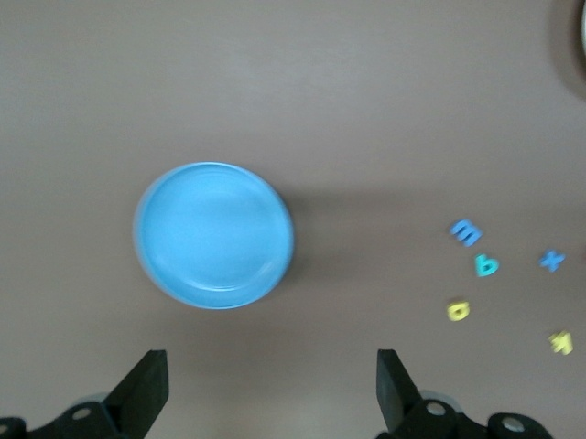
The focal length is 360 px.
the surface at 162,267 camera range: 18.6 inches.
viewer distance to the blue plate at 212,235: 18.6 inches.
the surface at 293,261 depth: 19.2 inches.
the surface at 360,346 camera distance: 20.6 inches.
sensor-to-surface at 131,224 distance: 18.7 inches.
